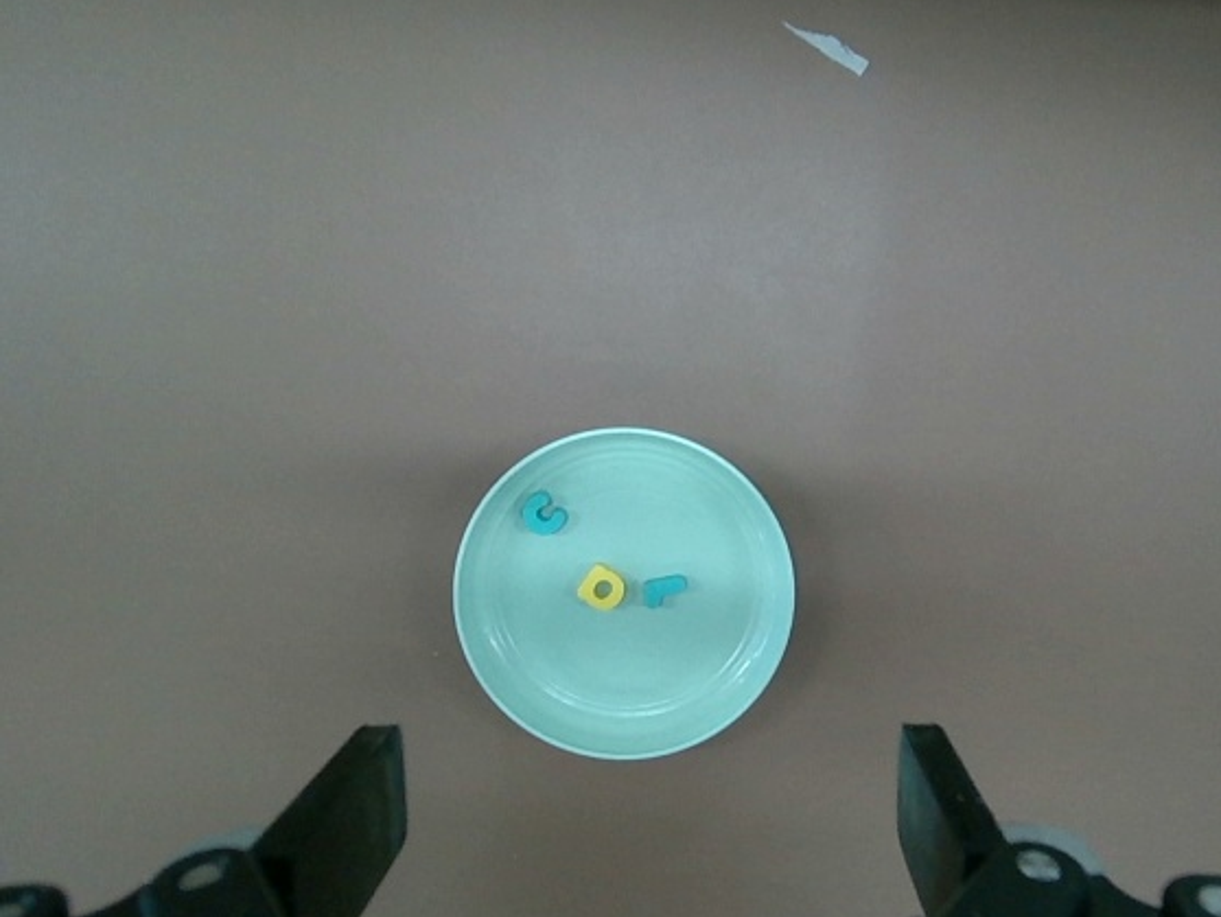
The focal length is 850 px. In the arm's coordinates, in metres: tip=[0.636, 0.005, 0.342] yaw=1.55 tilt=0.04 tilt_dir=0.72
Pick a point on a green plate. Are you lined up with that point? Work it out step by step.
Green plate: at (635, 681)
Going straight down, the gripper lands at: (674, 460)
Offset right in the image ≈ -0.027 m
Offset up in the image ≈ -0.137 m
Image right, in the arm's axes = (cos(yaw), sin(yaw)) = (cos(1.55), sin(1.55)) = (0.021, 1.000)
Image up, in the arm's axes = (-sin(yaw), cos(yaw)) = (-1.000, 0.021)
Move = offset right · image right + offset up · image up = -0.027 · (0.021, 1.000) + (-0.137) · (-1.000, 0.021) = (0.136, -0.030) m
Target = tip + move = (0.636, 0.005) + (0.136, -0.030) = (0.772, -0.025) m
Distance to move = √(0.136² + (-0.030)²) = 0.139 m
Lined up (within 0.02 m)? 0.139 ≥ 0.02, so no
